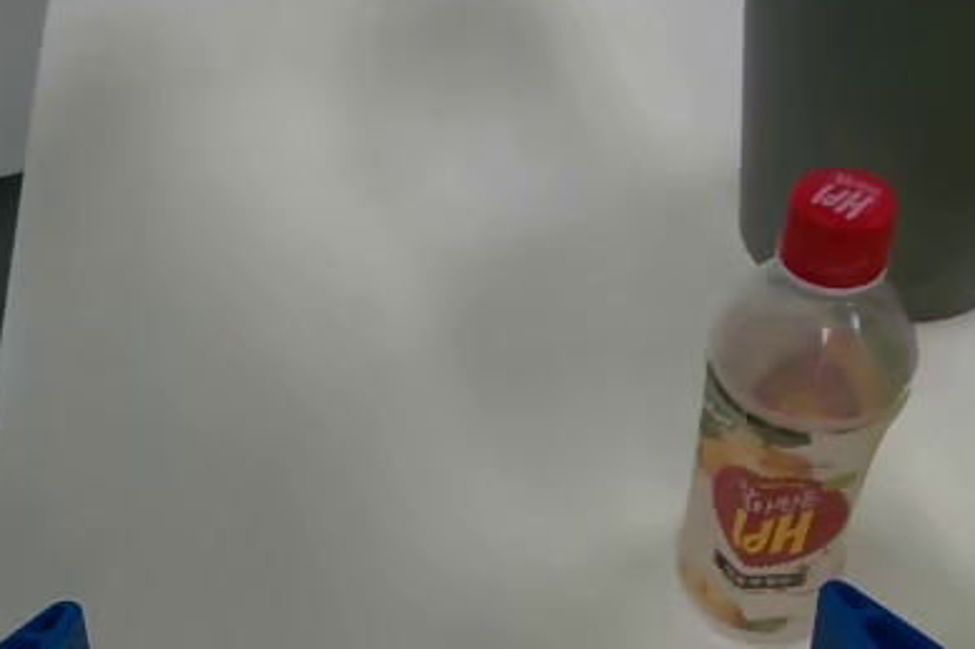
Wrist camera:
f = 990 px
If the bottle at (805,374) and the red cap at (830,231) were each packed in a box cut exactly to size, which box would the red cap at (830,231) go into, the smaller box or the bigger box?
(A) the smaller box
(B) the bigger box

A

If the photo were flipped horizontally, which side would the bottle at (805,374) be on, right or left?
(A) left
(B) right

A

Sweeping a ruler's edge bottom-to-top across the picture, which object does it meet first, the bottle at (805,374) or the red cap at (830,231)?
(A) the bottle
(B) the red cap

A

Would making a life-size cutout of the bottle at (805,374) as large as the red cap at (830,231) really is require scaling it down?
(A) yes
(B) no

A

